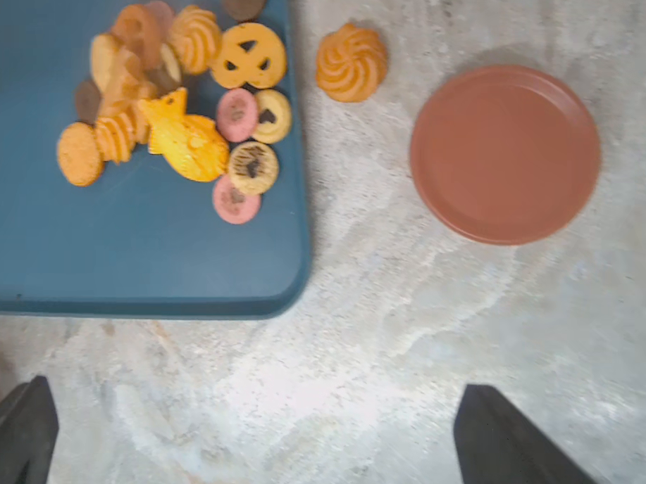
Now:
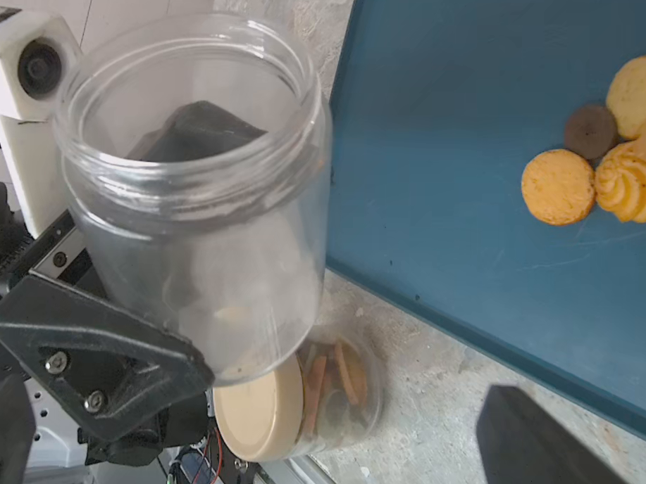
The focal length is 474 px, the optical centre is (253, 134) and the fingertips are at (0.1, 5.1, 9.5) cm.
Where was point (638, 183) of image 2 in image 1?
[111, 133]
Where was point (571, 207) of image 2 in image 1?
[91, 166]
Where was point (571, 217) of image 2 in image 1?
[93, 174]
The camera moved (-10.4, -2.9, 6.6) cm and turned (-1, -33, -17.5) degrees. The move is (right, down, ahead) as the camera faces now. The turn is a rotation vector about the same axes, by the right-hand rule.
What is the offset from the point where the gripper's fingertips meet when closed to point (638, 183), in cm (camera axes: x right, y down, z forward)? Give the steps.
Match in image 1: (111, 133)
Lens distortion: small
Corrected for the turn = (111, 133) rotated by (1, 33, 17.5) degrees = (396, 125)
Disparity in x = 396 - 638 = -242 px
Pixels from centre = 396 - 253 = 143 px
Depth = (focal length * move right - pixels from centre * move ahead) / disparity = (474 * (-10.4) - 143 * 6.6) / (-242) = (-4929.6 - 943.8) / (-242) = -5873.4 / (-242) = 24.3 cm
Right of the camera: about 19.8 cm
Down from the camera: about 2.3 cm
From the fingertips = (right, down, depth) - fingertips = (19.8, 2.3, 24.3) - (0.1, 5.1, 9.5) = (19.7, -2.8, 14.8) cm
Between the fingers? no
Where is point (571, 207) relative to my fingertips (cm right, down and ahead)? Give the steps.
Match in image 1: (91, 166)
Lens distortion: small
Corrected for the turn = (91, 166) rotated by (1, 33, 17.5) degrees = (367, 150)
Disparity in x = 367 - 571 = -204 px
Pixels from centre = 367 - 253 = 114 px
Depth = (focal length * move right - pixels from centre * move ahead) / disparity = (474 * (-10.4) - 114 * 6.6) / (-204) = (-4929.6 - 752.4) / (-204) = -5682 / (-204) = 27.9 cm
Right of the camera: about 18.9 cm
Down from the camera: about 3.9 cm
From the fingertips = (right, down, depth) - fingertips = (18.9, 3.9, 27.9) - (0.1, 5.1, 9.5) = (18.8, -1.2, 18.4) cm
Between the fingers? no
